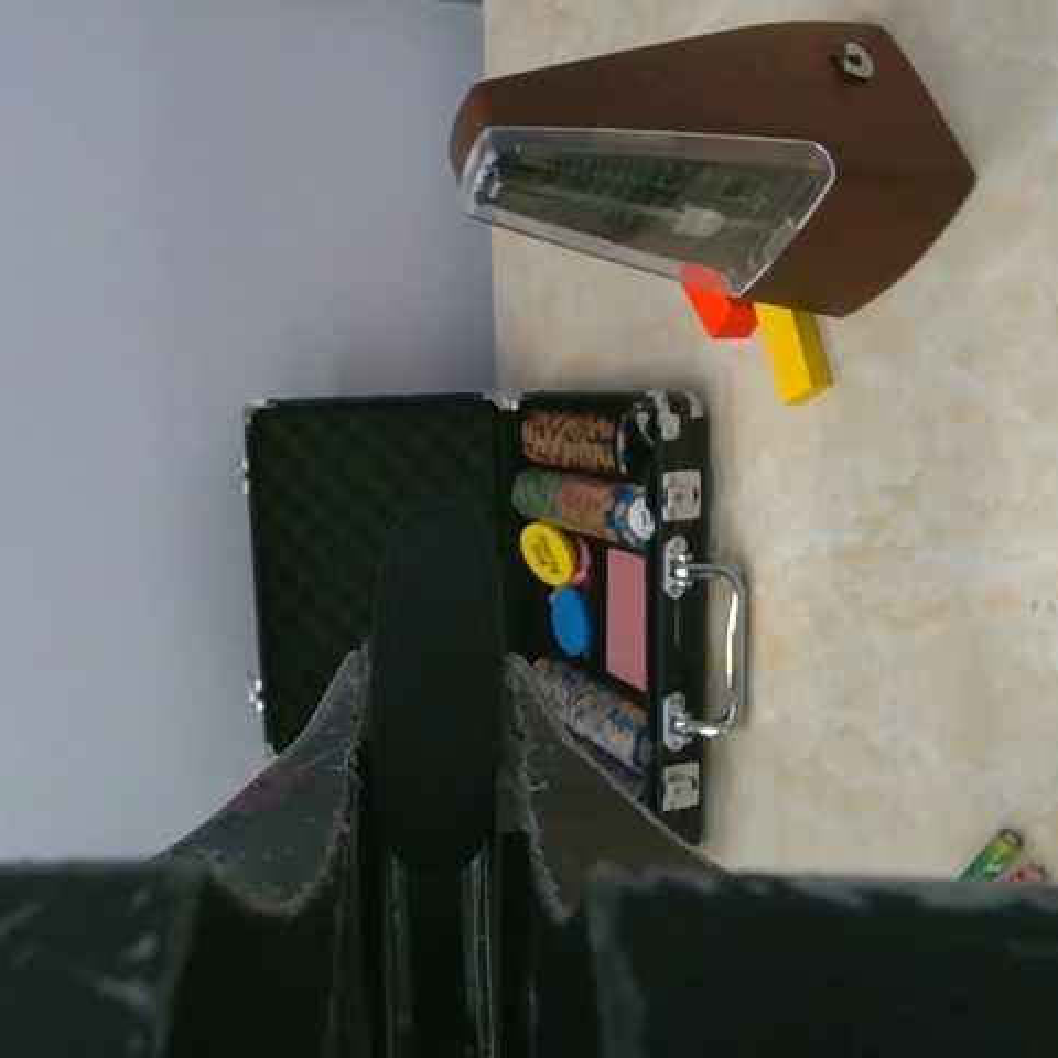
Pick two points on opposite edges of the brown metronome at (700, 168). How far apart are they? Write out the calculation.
Actual size ≈ 21.0 cm
Endpoints: (457, 168), (970, 168)
Apparent size = 970 - 457 = 513 px
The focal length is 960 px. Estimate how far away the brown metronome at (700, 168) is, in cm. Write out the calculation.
Distance = focal length * actual size / apparent size = 960 * 21.0 / 513 = 39.3 cm
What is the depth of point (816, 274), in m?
0.420
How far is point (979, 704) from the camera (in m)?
0.409
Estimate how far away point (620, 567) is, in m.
0.629
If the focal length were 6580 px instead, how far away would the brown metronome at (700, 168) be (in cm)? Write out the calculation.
Distance = focal length * actual size / apparent size = 6580 * 21.0 / 513 = 269.4 cm
